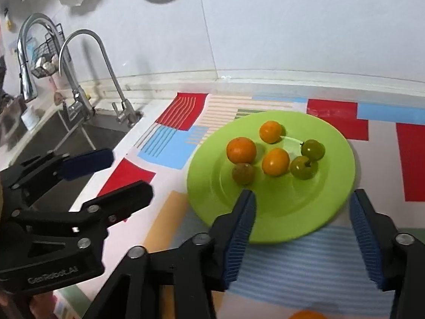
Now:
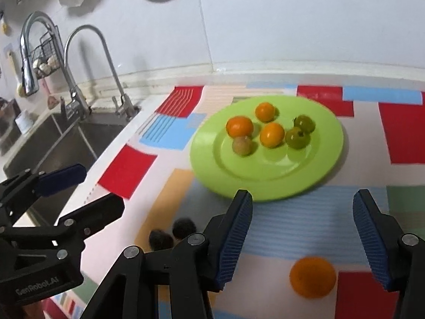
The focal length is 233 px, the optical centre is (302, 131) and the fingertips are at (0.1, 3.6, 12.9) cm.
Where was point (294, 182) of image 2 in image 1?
[298, 220]
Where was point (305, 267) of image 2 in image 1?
out of view
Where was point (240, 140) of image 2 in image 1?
[241, 167]
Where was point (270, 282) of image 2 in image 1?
out of view
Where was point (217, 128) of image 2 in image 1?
[218, 148]
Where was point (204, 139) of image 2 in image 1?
[204, 159]
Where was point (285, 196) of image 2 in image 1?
[288, 238]
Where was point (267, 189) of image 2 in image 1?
[268, 228]
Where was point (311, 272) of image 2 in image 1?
out of view
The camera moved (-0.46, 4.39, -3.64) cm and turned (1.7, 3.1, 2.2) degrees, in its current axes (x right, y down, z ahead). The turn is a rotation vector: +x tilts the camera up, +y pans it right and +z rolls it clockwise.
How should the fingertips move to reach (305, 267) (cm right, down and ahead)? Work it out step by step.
Same point in image 1: out of view, so can't triangulate
Depth ≈ 16.9 cm
Right of the camera ≈ 0.2 cm
Down from the camera ≈ 11.1 cm
Offset = (right, down, depth) − fingertips = (0.2, 11.1, 16.9) − (0.1, 3.6, 12.9) = (0.1, 7.5, 4.0) cm
Between the fingers? no
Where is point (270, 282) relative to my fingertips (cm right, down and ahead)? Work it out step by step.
Same point in image 1: out of view, so can't triangulate
Depth ≈ 18.6 cm
Right of the camera ≈ -3.1 cm
Down from the camera ≈ 14.2 cm
Offset = (right, down, depth) − fingertips = (-3.1, 14.2, 18.6) − (0.1, 3.6, 12.9) = (-3.2, 10.6, 5.7) cm
Between the fingers? no
